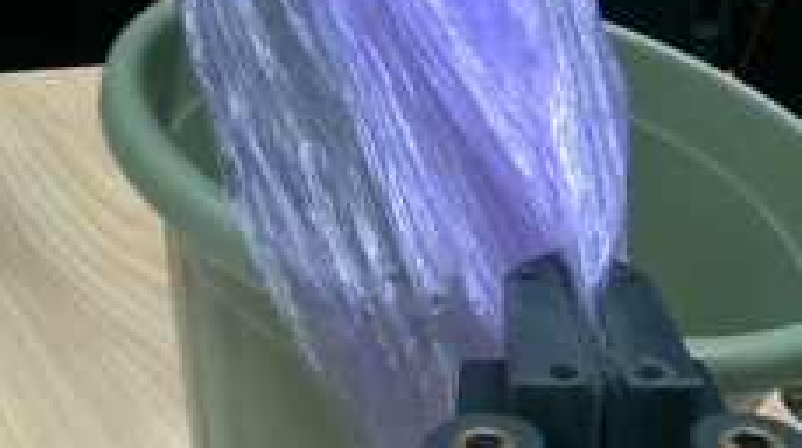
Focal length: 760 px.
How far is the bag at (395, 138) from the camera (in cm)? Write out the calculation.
Actual size ≈ 7.3 cm
Opposite edges: (228, 197), (615, 63)
Size in pixels = sqrt((615 - 228)^2 + (197 - 63)^2) = 410 px
Depth = focal length * actual size / size in pixels = 760 * 7.3 / 410 = 13.5 cm
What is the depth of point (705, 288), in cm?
28.6
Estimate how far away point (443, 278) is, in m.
0.123
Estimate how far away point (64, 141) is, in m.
0.499
